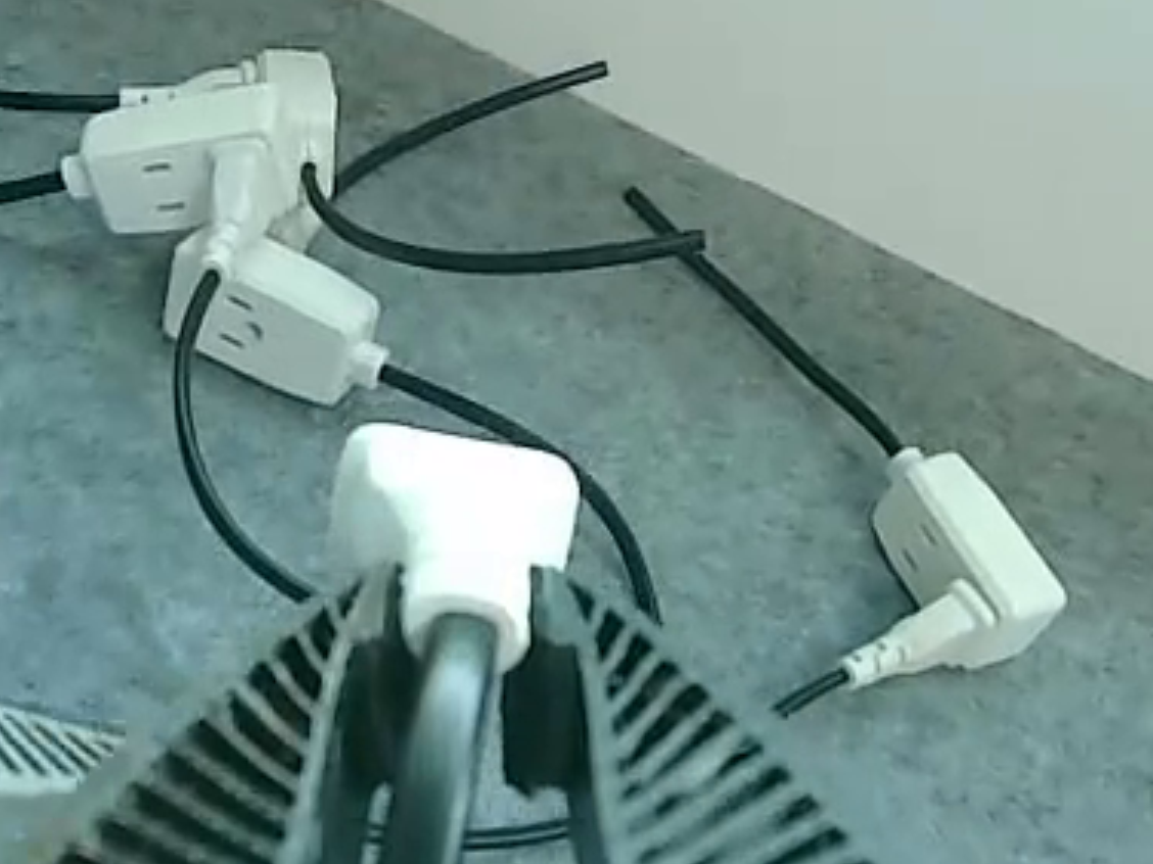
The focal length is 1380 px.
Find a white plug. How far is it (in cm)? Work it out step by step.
Position in the image: (982, 586)
Endpoints: (897, 568), (1065, 601)
Apparent size = √((1065 - 897)² + (601 - 568)²) = 171 px
Real size ≈ 4.2 cm
Distance from the camera = focal length · real size / apparent size = 1380 · 4.2 / 171 = 33.9 cm
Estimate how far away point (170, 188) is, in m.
0.339
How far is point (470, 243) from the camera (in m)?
0.408
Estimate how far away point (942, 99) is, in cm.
43.6
